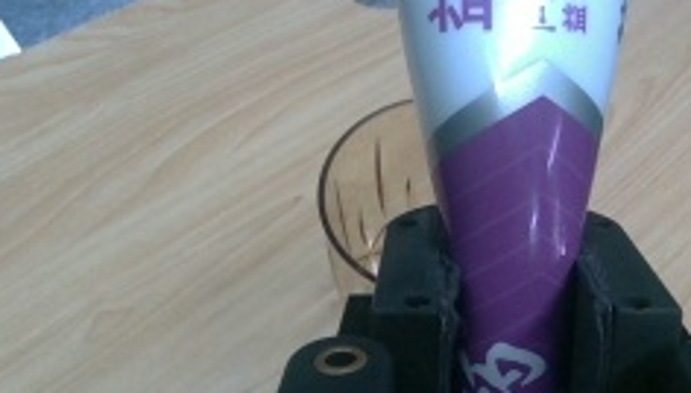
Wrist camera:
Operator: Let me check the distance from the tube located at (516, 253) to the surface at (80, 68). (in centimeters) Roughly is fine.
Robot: Around 36 centimeters
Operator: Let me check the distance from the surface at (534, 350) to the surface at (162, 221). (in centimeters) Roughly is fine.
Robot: Around 26 centimeters
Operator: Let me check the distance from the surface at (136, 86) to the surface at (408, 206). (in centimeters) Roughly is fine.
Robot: Around 20 centimeters
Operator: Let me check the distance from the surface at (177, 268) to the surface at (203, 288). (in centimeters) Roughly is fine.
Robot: Around 2 centimeters
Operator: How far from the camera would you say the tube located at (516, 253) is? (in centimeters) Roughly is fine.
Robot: Around 8 centimeters
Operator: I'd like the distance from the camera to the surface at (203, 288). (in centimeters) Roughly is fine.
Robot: Around 29 centimeters
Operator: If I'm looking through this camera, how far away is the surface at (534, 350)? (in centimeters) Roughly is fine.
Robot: Around 8 centimeters
